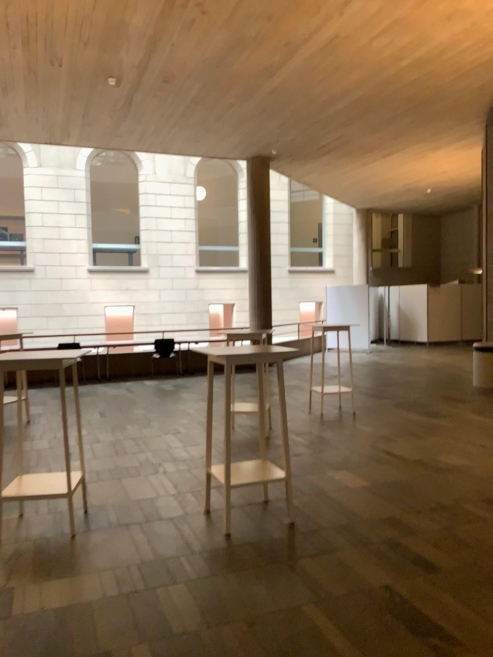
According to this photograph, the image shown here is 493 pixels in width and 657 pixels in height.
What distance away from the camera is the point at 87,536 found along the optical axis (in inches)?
138

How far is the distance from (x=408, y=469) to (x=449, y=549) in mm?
1463

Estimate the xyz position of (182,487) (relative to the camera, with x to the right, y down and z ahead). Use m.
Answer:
(-0.53, 1.30, 4.39)

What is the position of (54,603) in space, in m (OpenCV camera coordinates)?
(-0.97, 1.39, 2.74)

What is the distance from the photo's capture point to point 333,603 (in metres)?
2.69

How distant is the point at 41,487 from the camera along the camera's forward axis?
3633 mm

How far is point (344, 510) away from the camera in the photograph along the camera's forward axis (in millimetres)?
3881

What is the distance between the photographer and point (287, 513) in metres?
3.81

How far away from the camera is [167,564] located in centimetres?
312

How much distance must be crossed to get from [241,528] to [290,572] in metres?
0.64

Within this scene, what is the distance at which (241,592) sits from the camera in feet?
9.20

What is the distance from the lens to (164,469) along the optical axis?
484 centimetres

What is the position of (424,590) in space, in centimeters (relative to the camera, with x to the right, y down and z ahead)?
(91, 136, 281)

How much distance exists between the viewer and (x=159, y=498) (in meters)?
4.18
